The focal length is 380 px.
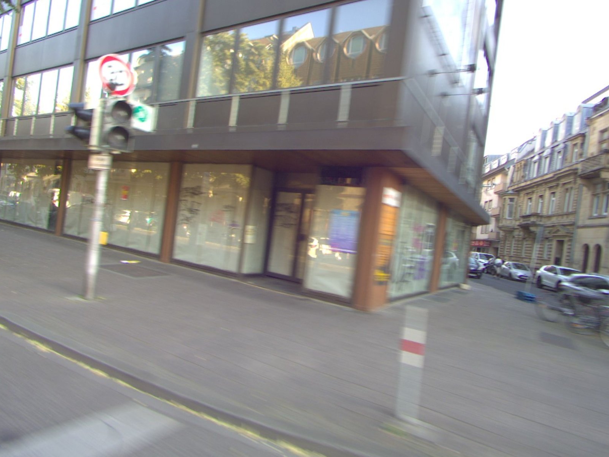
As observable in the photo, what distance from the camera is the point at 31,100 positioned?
1595cm

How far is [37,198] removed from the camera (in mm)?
14921

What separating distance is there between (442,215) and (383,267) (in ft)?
15.6

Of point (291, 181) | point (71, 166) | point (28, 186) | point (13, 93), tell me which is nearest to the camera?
point (291, 181)

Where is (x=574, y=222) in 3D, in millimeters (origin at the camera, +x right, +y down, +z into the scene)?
(21406, -442, 29555)

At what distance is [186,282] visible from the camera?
27.4 feet

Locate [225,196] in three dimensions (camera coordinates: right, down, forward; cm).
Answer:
(-200, -78, 957)

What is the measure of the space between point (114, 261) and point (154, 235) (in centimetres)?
137

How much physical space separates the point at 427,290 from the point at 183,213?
7419mm

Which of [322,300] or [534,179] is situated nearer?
[322,300]

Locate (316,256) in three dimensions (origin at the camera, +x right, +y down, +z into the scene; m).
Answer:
(0.26, 0.57, 8.04)

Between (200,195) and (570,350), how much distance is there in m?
8.81

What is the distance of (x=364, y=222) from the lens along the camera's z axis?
24.5 ft

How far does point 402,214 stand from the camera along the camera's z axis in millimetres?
8608

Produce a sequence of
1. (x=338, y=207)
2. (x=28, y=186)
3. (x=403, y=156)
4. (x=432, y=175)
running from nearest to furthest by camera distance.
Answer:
(x=403, y=156) → (x=432, y=175) → (x=338, y=207) → (x=28, y=186)

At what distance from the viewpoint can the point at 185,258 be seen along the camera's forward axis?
10199mm

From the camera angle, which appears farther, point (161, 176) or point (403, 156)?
point (161, 176)

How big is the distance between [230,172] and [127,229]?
4419mm

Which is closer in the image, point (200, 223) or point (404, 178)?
point (404, 178)

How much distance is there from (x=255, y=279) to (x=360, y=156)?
14.3 feet

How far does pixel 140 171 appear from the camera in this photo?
1157cm

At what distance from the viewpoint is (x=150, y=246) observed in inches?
435

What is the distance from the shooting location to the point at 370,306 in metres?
7.34
